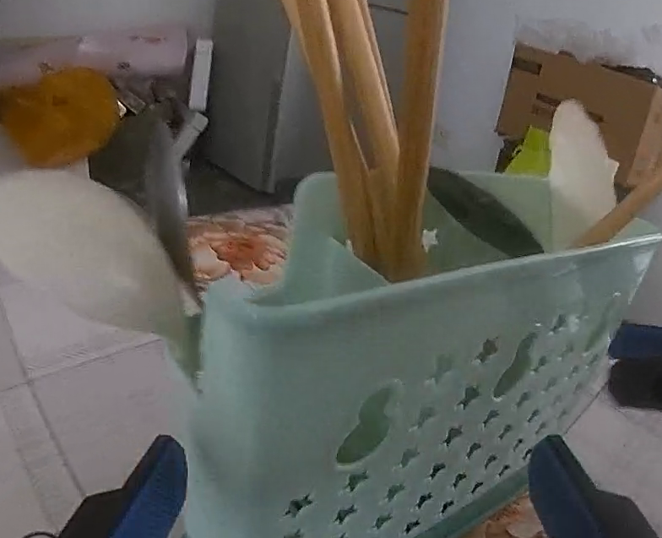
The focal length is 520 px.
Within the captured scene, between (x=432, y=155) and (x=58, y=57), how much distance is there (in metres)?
1.416

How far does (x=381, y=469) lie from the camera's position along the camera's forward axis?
0.426ft

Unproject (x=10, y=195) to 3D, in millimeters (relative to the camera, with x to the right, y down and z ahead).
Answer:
(-69, -17, 96)

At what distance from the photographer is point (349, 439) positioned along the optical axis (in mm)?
115

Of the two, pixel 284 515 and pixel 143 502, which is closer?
pixel 143 502

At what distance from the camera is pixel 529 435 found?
0.192 meters

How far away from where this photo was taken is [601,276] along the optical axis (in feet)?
0.502

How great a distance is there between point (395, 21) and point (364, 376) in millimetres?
1889

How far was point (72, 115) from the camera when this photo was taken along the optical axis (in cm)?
131.9

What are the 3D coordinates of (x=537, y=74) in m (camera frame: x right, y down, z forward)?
(0.557, -0.543, 1.277)

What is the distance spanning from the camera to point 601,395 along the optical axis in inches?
12.31

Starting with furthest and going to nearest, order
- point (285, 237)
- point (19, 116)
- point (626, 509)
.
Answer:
point (19, 116) > point (285, 237) > point (626, 509)

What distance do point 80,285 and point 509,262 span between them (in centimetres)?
9.5

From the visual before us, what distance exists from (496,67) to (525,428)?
1.740m

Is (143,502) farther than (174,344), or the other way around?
(174,344)

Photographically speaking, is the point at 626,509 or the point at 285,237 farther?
the point at 285,237

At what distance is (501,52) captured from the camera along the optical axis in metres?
1.634

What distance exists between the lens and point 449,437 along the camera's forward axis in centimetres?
14.8

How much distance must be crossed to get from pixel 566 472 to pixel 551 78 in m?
1.393

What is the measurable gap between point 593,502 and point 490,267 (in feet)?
0.181

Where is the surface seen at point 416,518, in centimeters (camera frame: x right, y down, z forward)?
(3.0, 8.7, 16.6)

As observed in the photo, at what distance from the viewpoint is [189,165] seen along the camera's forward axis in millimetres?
1987

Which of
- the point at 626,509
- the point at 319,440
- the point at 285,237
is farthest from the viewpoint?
the point at 285,237
